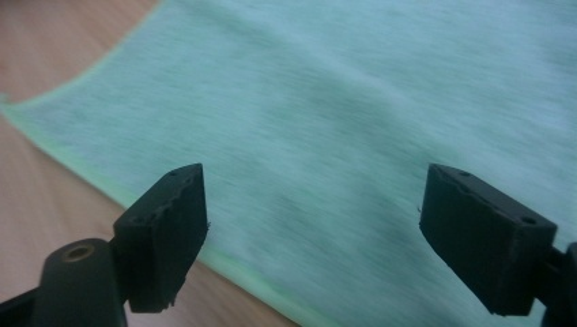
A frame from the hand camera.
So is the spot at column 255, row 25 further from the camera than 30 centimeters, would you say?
nope
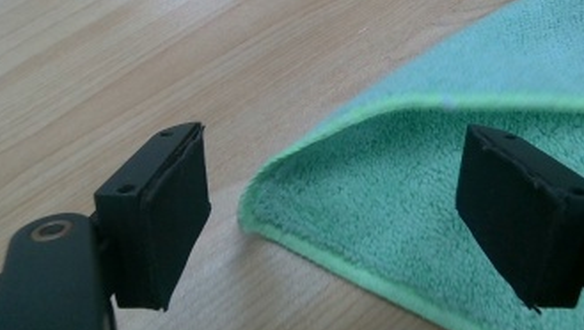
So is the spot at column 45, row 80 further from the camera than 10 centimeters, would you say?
yep
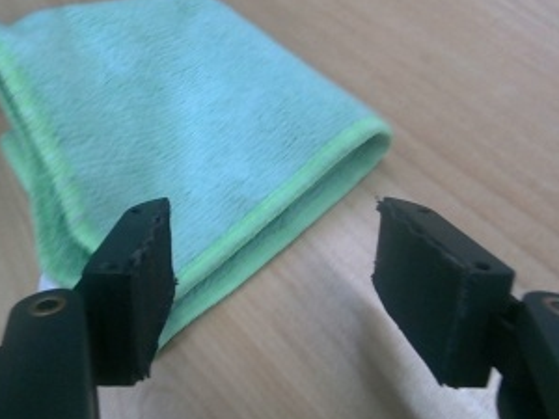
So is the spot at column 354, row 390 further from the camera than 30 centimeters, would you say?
nope
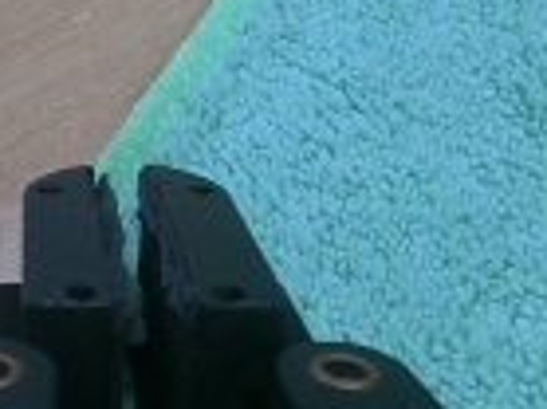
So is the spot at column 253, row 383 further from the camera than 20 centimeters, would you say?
nope
